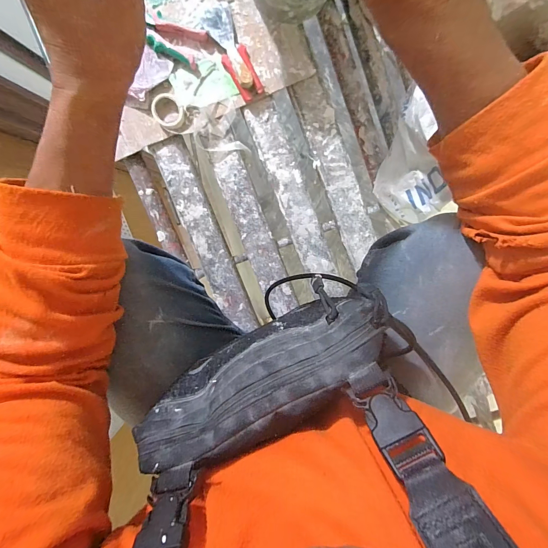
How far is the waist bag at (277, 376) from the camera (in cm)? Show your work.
Edge pixels: (138, 466), (386, 305)
True size ≈ 25.3 cm
Apparent size = √((386 - 138)² + (466 - 305)²) = 296 px
Focal length ≈ 300 px
Distance from the camera = focal length · true size / apparent size = 300 · 25.3 / 296 = 25.6 cm
